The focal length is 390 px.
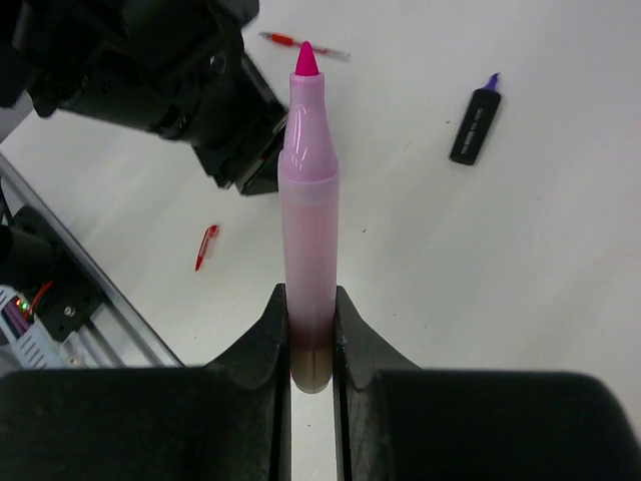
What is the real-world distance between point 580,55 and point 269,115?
1.019 feet

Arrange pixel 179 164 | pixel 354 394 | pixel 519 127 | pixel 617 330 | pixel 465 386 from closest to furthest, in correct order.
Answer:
pixel 465 386, pixel 354 394, pixel 617 330, pixel 519 127, pixel 179 164

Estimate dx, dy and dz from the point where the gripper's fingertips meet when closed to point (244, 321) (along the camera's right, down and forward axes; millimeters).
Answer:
(-68, 55, 223)

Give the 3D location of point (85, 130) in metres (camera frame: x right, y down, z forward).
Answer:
(-0.322, -0.153, 0.536)

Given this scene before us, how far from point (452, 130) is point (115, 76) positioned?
11.61 inches

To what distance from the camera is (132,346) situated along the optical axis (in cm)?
39.7

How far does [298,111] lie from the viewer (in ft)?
0.268

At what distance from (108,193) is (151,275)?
138mm

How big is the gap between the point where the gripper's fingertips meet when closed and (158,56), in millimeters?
135

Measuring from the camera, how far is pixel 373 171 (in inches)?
15.24

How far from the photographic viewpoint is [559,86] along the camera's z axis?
36.2cm

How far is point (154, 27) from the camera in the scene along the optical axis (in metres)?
0.174

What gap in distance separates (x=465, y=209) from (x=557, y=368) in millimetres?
144

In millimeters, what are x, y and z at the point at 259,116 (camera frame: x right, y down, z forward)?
(-41, -86, 271)

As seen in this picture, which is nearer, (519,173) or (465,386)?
(465,386)

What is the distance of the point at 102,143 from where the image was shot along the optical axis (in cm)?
51.6

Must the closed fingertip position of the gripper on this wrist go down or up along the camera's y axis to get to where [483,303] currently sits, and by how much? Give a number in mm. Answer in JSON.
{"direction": "down", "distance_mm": 29}

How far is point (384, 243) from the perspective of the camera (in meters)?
0.359

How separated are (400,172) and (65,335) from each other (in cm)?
38.7

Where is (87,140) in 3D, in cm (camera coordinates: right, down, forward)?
(-31.4, -13.7, 52.8)

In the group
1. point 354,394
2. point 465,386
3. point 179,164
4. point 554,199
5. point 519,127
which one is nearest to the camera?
point 465,386

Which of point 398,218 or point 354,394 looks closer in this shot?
point 354,394

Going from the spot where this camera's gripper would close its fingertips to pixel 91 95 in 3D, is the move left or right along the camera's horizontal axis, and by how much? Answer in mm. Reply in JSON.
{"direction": "left", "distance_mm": 114}

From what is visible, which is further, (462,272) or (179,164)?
(179,164)

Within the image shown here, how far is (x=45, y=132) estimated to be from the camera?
22.07 inches

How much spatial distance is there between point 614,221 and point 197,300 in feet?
1.234

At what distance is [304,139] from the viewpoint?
83 mm
